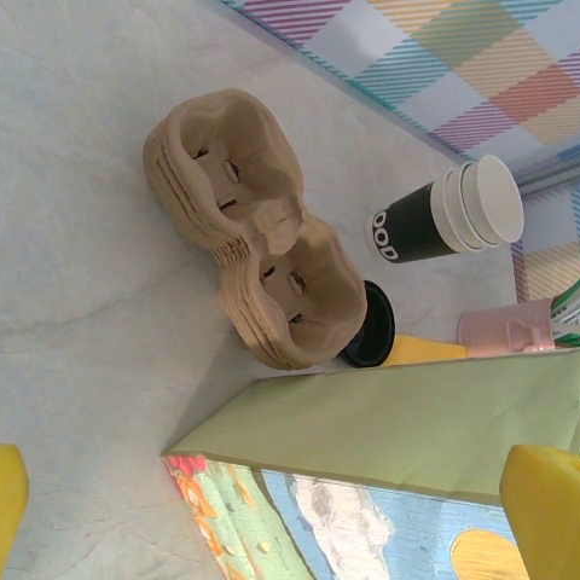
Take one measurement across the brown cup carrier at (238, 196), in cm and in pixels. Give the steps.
True span ~ 21.2 cm
Opposite edges: (183, 103), (334, 356)
Apparent span = sqrt((334 - 183)**2 + (356 - 103)**2) = 295 px
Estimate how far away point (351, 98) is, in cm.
58.6
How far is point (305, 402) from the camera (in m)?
0.31
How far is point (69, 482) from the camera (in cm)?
30.5
